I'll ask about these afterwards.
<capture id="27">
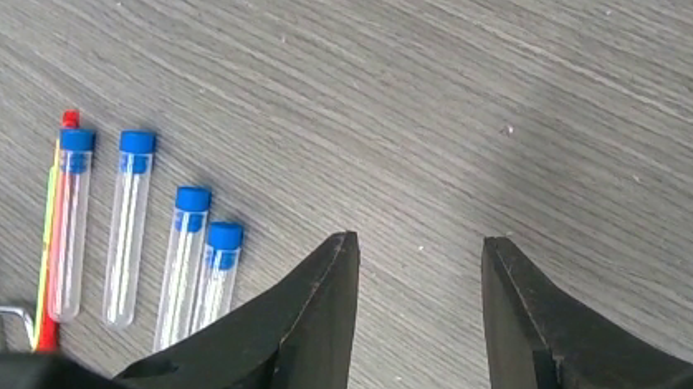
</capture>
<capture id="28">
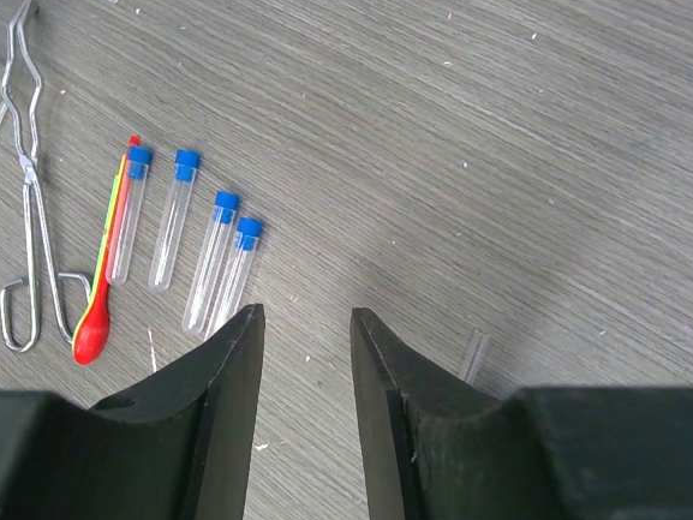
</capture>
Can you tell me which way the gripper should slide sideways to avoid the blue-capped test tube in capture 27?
right
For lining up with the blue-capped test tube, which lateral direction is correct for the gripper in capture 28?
left
